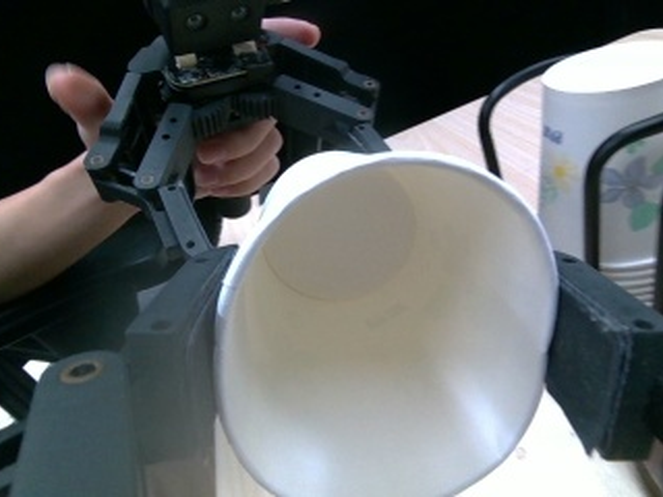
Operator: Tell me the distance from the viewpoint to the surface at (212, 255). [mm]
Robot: That's 93 millimeters.
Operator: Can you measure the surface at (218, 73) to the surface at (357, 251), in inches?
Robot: 4.5 inches
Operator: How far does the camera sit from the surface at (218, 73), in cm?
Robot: 20.0 centimeters or so.
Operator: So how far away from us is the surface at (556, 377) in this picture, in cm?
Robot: It's about 8.3 centimeters away.
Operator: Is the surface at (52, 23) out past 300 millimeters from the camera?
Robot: Yes.
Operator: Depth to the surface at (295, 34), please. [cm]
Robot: About 23.8 centimeters.
